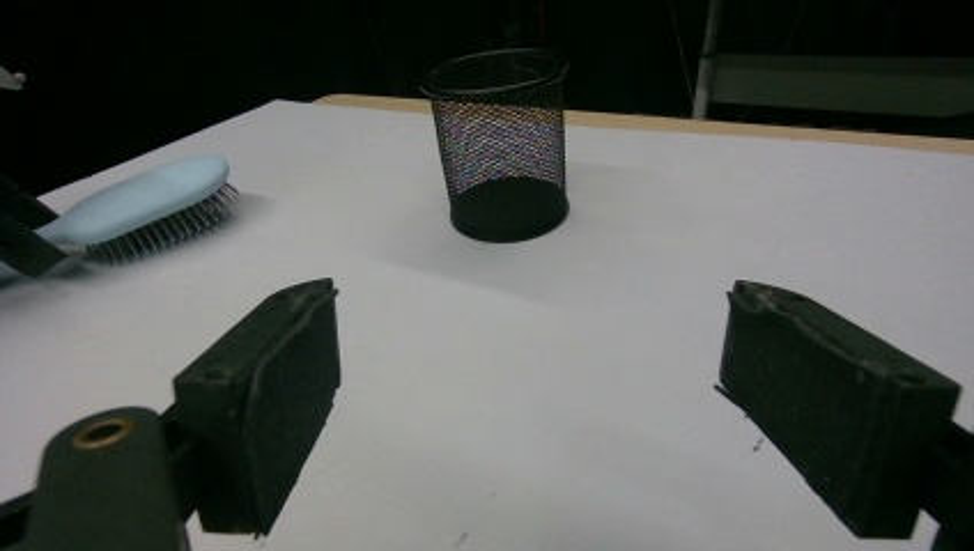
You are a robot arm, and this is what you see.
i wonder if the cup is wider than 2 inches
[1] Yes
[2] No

1

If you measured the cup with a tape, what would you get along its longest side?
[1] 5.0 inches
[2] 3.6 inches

1

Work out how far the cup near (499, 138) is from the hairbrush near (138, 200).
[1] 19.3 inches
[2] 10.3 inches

2

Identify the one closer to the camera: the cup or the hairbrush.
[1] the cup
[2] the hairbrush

1

